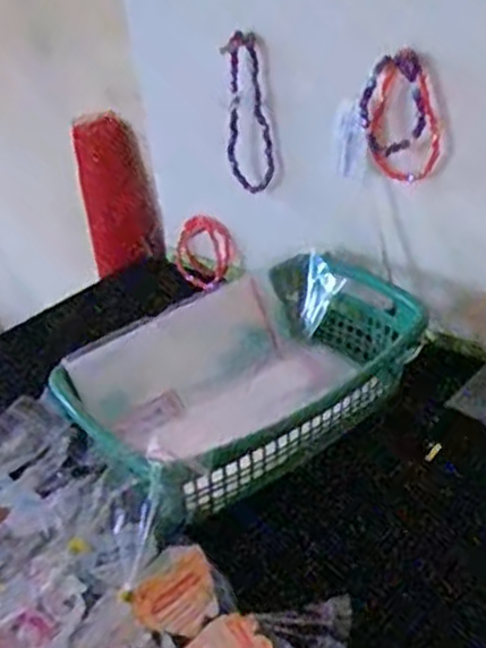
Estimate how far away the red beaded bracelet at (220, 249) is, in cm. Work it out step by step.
Opposite edges: (205, 214), (205, 289)
True span ≈ 7.1 cm
Apparent span = 289 - 214 = 75 px
Focal length ≈ 760 px
Distance from the camera = focal length · true span / apparent span = 760 · 7.1 / 75 = 71.9 cm
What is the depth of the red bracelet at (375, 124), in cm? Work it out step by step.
Opposite edges: (389, 54), (413, 183)
True span ≈ 9.1 cm
Apparent span = √((413 - 389)² + (183 - 54)²) = 131 px
Distance from the camera = focal length · true span / apparent span = 760 · 9.1 / 131 = 52.8 cm
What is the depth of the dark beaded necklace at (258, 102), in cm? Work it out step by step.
Opposite edges: (235, 30), (256, 194)
True span ≈ 13.1 cm
Apparent span = √((256 - 235)² + (194 - 30)²) = 165 px
Distance from the camera = focal length · true span / apparent span = 760 · 13.1 / 165 = 60.3 cm
